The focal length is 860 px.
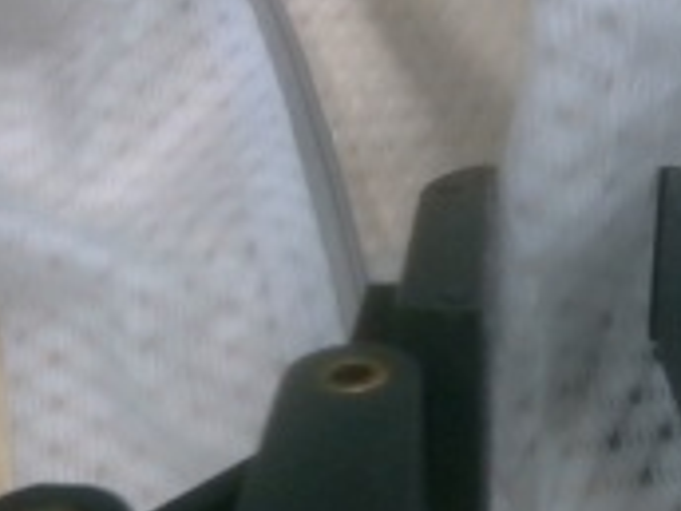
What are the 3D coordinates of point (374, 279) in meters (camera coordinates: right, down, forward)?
(0.006, 0.004, 0.154)

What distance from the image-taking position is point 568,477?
11.1 cm

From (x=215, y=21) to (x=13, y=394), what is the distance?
0.247 ft

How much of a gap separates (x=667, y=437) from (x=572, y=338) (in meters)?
0.017

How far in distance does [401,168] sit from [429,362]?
0.091 m

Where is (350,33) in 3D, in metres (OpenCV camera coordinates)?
(0.002, -0.045, 0.175)

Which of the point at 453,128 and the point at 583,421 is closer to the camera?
the point at 583,421

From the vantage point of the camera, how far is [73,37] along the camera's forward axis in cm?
17.0

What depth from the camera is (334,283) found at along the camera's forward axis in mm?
151

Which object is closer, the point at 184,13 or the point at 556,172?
the point at 556,172

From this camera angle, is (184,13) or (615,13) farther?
(184,13)

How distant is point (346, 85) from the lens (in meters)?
0.170

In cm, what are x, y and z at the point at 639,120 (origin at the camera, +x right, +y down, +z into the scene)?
(3.7, -1.6, 10.1)

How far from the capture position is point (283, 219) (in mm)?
156

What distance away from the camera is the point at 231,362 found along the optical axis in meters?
0.146

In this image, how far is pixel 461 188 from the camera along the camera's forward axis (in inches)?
4.05

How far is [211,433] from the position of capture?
0.140 m

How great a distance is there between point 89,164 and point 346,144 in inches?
1.77

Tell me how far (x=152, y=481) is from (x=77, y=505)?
0.071 metres

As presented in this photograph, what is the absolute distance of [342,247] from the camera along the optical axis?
0.154 m
